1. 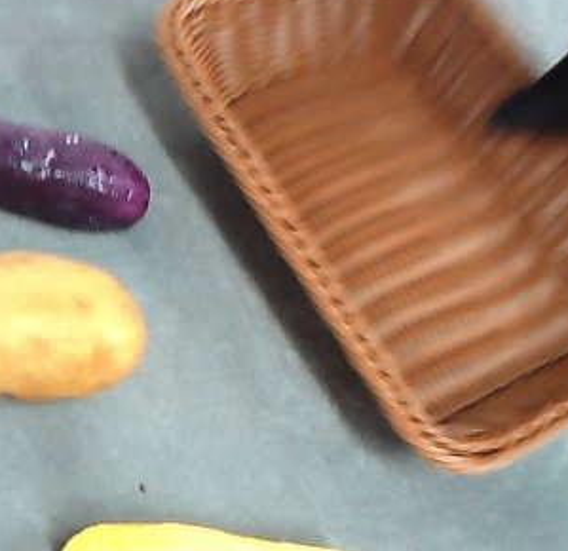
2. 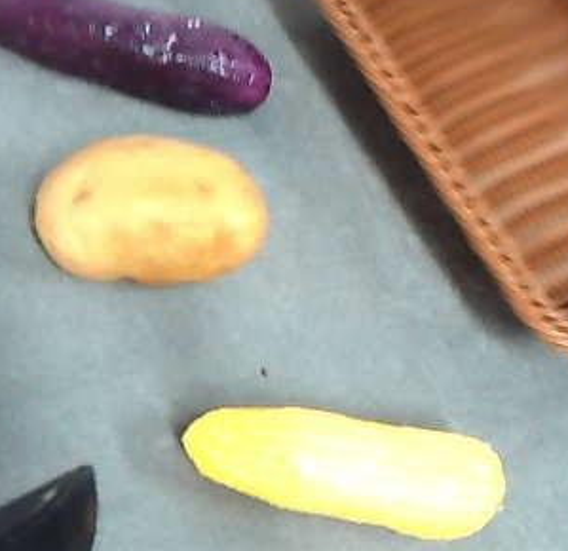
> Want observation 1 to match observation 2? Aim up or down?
Down.
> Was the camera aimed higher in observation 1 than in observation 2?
Yes.
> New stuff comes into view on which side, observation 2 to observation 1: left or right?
Right.
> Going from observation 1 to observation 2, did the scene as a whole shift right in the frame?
Yes.
